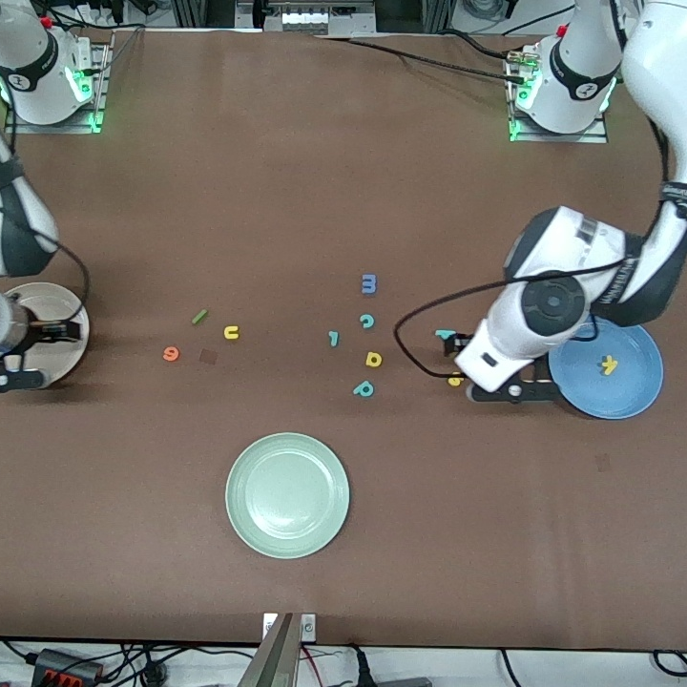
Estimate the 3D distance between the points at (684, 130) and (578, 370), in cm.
53.8
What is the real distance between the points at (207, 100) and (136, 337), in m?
0.526
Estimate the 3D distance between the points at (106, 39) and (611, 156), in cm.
108.0
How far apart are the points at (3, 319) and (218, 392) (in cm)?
39.0
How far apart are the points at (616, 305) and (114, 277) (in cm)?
84.8
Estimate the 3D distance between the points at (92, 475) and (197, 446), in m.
0.180
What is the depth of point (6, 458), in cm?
105.0
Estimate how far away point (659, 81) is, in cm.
61.8
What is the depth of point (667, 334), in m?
1.120
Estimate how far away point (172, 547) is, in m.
1.004
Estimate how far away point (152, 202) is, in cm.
121.3
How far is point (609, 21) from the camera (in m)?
1.016
